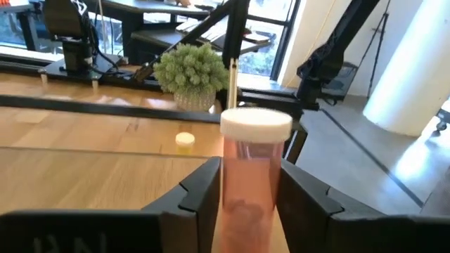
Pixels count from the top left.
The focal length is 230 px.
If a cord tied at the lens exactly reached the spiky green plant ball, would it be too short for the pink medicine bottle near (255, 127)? no
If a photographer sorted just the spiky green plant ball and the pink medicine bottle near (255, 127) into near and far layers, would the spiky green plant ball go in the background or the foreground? the background
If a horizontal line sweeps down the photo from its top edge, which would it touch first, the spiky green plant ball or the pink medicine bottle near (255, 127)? the spiky green plant ball
